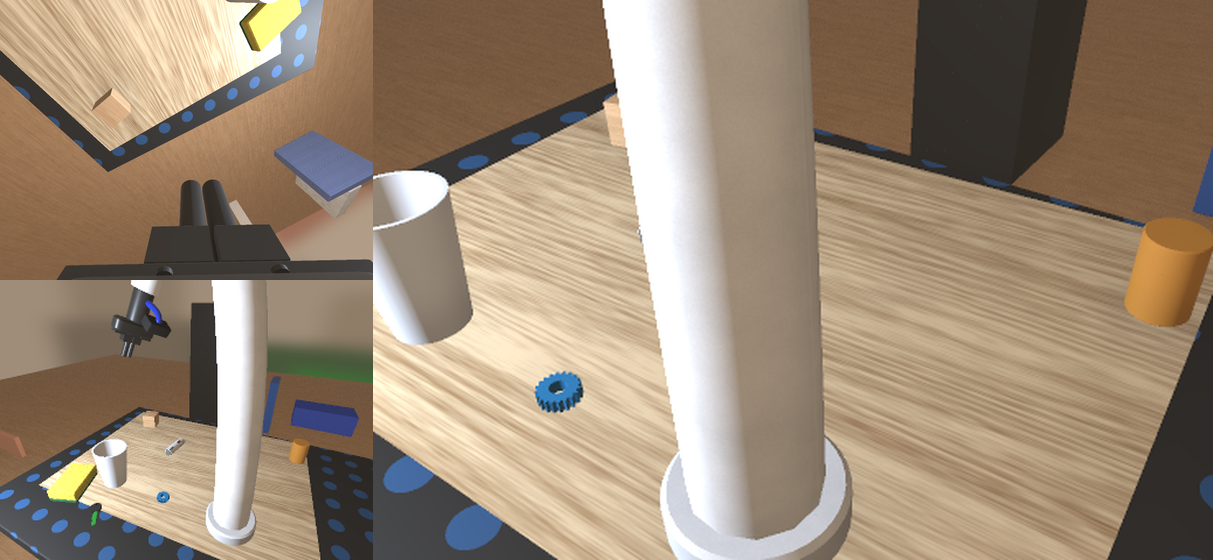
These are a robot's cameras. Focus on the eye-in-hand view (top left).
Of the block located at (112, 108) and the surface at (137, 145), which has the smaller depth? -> When the block located at (112, 108) and the surface at (137, 145) are compared by distance to the camera, the closer is the block located at (112, 108).
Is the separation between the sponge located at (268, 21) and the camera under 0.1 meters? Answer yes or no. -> no
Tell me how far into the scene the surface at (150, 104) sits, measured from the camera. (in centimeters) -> The camera sees the surface at (150, 104) at a depth of 31.4 centimeters.
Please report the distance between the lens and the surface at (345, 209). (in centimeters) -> From the lens, the surface at (345, 209) is about 192.4 centimeters away.
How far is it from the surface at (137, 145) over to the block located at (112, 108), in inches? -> Straight-line distance, the surface at (137, 145) to the block located at (112, 108): 4.7 inches.
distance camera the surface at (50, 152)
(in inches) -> Measured from the camera, the surface at (50, 152) is 44.1 inches away.
